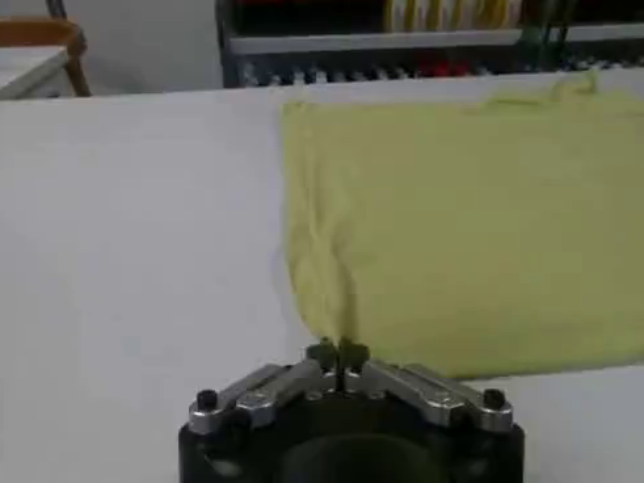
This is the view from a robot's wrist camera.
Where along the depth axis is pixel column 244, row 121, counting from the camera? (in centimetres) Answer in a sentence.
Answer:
Relative to the camera, pixel column 244, row 121 sits at a depth of 51.4 centimetres.
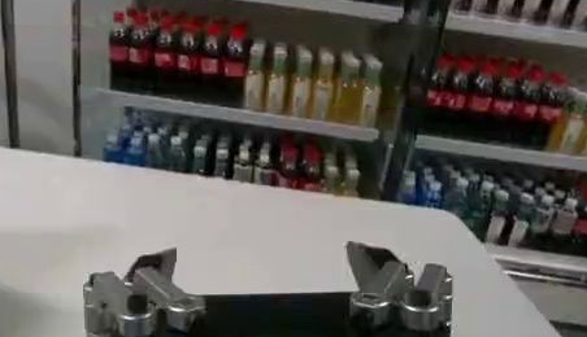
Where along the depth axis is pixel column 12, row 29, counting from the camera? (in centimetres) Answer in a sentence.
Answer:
Relative to the camera, pixel column 12, row 29 sits at a depth of 177.1 centimetres.
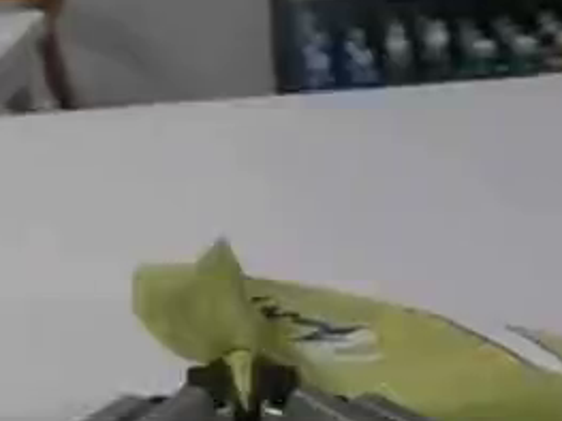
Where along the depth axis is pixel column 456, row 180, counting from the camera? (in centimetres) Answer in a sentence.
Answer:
Relative to the camera, pixel column 456, row 180 sits at a depth of 44.7 centimetres.
